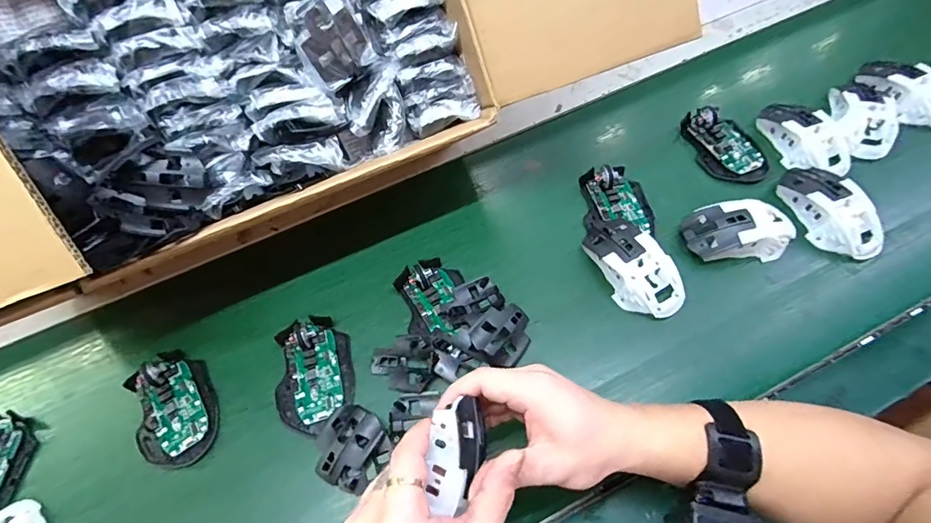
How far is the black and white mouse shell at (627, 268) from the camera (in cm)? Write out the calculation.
Endpoints: (607, 221), (665, 318)
True size ≈ 11.5 cm
Apparent size = sqrt((665 - 607)^2 + (318 - 221)^2) = 113 px
Focal length ≈ 460 px
Depth = focal length * true size / apparent size = 460 * 11.5 / 113 = 46.8 cm
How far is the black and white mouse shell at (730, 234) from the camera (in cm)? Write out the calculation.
Endpoints: (678, 229), (796, 231)
True size ≈ 12.3 cm
Apparent size = sqrt((796 - 678)^2 + (231 - 229)^2) = 118 px
Depth = focal length * true size / apparent size = 460 * 12.3 / 118 = 47.9 cm
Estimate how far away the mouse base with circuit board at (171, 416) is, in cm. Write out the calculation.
Endpoints: (171, 350), (171, 468)
True size ≈ 11.4 cm
Apparent size = 468 - 350 = 118 px
Depth = focal length * true size / apparent size = 460 * 11.4 / 118 = 44.4 cm
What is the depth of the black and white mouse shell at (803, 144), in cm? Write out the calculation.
Endpoints: (756, 129), (846, 140)
True size ≈ 10.5 cm
Apparent size = sqrt((846 - 756)^2 + (140 - 129)^2) = 91 px
Depth = focal length * true size / apparent size = 460 * 10.5 / 91 = 53.1 cm
